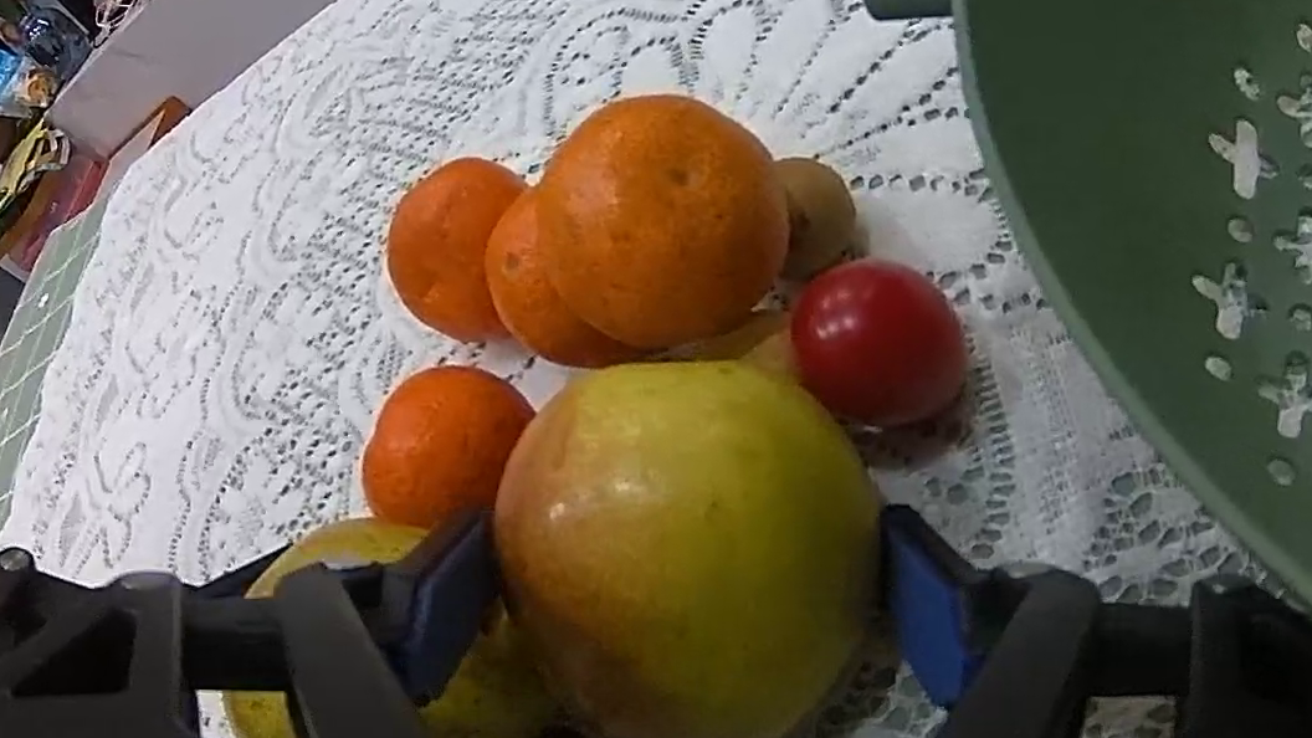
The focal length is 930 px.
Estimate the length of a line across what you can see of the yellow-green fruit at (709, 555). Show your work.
Actual size ≈ 5.1 cm
Endpoints: (498, 555), (876, 555)
Apparent size = 876 − 498 = 378 px
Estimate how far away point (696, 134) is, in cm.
16.2
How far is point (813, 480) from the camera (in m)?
0.119
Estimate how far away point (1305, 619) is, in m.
0.074
